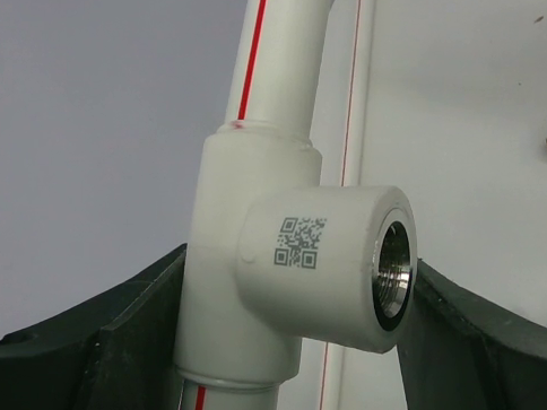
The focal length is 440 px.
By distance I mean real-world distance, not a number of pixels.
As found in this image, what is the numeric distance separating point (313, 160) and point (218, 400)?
64 mm

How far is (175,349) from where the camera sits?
11.8cm

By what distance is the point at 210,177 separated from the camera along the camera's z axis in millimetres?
113

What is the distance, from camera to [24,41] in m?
0.41

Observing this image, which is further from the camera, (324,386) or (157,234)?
(157,234)

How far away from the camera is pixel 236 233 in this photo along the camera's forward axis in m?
0.11

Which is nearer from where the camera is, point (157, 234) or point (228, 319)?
point (228, 319)

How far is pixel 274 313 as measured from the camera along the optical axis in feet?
0.33

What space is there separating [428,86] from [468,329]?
0.48 m

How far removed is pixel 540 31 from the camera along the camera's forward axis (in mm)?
443

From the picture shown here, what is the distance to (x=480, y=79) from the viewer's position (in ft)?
1.54

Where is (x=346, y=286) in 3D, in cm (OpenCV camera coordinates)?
(1.5, 1.6, 8.9)

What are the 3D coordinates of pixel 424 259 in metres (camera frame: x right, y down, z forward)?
(0.163, 0.059, 0.469)

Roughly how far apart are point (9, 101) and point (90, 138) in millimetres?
86

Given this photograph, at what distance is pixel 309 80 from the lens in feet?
0.40

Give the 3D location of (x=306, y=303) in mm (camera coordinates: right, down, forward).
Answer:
(7, 21, 94)

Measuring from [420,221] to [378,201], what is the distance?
40.8cm

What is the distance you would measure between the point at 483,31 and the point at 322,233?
0.49m

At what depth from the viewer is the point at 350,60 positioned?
570mm

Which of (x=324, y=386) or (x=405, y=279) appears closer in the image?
(x=405, y=279)

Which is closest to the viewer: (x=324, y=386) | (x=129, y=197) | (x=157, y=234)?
(x=324, y=386)

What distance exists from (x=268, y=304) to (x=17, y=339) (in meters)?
0.05

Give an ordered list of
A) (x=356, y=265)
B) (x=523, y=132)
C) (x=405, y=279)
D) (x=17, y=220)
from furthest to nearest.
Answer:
(x=17, y=220) > (x=523, y=132) > (x=405, y=279) > (x=356, y=265)
